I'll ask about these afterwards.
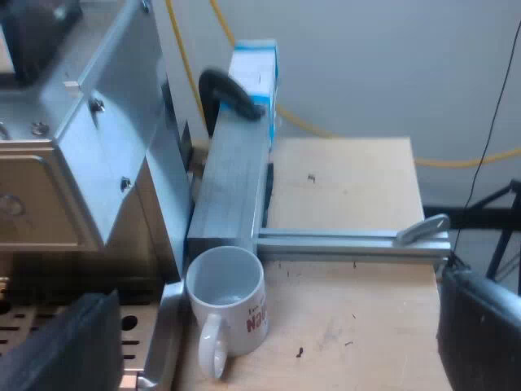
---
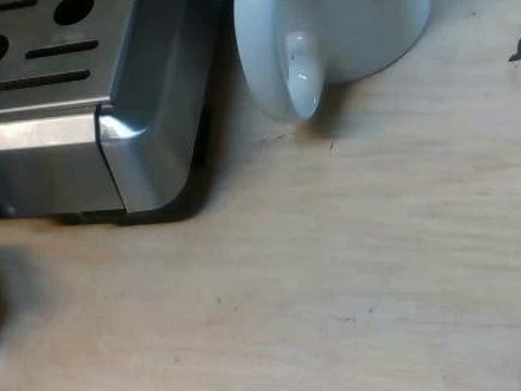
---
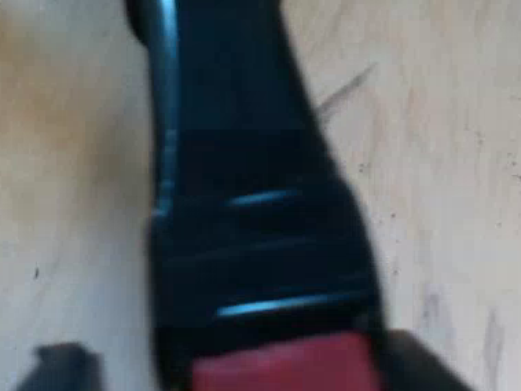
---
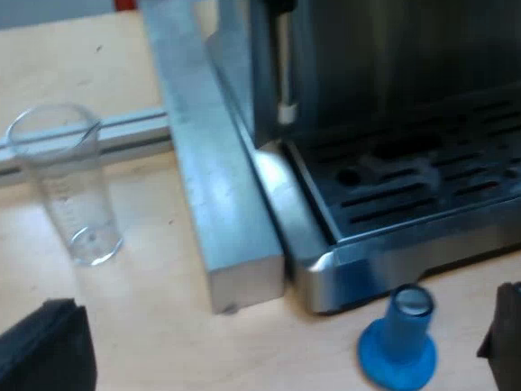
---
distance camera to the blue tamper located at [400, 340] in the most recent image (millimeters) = 317
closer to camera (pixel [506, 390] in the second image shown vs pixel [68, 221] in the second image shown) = pixel [506, 390] in the second image shown
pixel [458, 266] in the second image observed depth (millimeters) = 309
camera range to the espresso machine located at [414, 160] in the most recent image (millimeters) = 406
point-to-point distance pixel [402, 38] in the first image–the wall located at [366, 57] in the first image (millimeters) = 91
